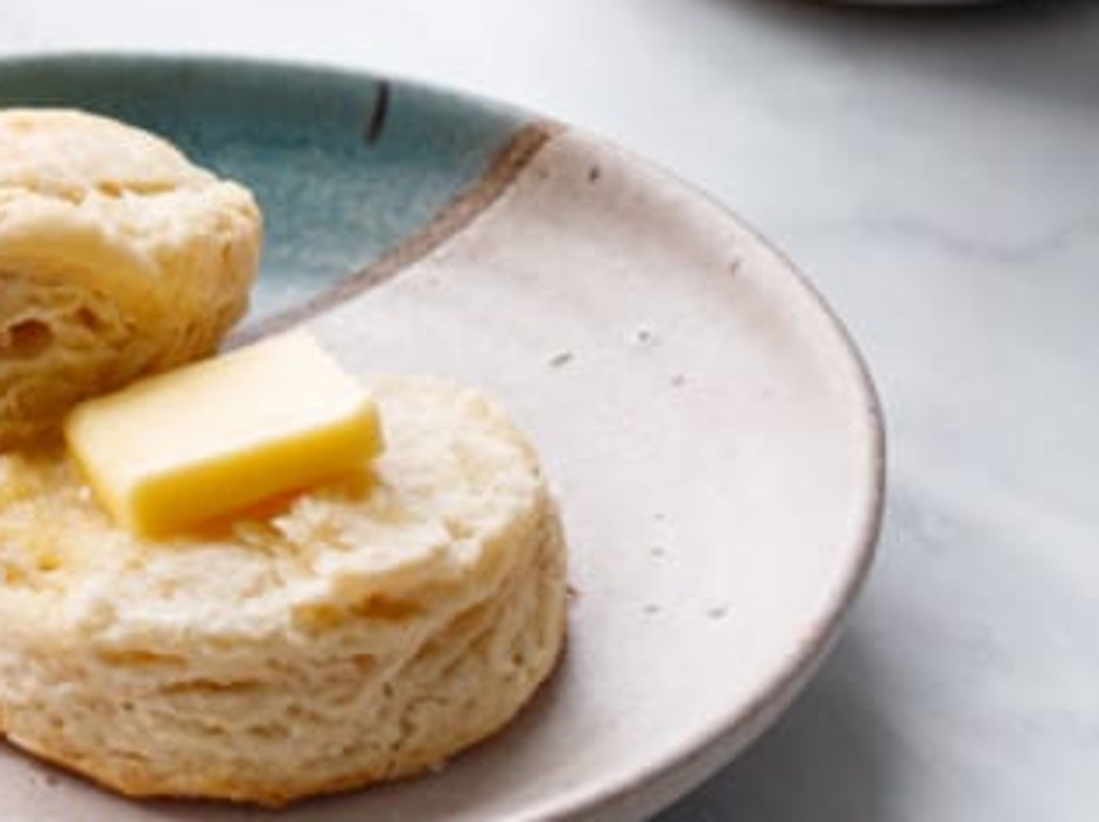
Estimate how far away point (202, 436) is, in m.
0.87
